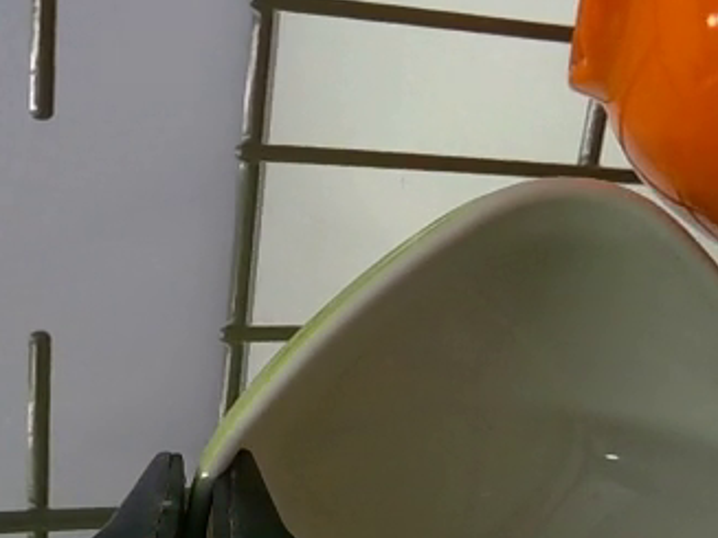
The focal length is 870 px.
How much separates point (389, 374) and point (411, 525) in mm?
34

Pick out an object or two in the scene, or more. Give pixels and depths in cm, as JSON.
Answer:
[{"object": "lime green bowl", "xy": [565, 457], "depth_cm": 18.3}]

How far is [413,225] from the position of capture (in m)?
0.480

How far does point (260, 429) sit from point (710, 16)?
8.3cm

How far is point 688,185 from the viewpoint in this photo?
0.452 ft

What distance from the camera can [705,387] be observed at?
0.582ft

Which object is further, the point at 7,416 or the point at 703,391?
the point at 7,416

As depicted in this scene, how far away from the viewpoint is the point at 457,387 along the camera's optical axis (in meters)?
0.169

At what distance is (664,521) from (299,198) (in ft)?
1.674

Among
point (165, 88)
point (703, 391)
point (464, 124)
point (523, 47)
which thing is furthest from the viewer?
point (165, 88)

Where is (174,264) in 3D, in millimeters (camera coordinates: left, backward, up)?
(166, -771, 4)

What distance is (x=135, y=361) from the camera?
777 mm

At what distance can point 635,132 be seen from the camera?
143 millimetres

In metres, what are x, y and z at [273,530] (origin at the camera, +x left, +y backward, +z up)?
(0.010, -0.101, -0.031)

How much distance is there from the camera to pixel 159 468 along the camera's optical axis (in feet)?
0.416

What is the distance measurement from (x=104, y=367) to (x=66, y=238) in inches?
4.87

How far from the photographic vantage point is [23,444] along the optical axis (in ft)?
2.482

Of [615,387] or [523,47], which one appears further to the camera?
[523,47]
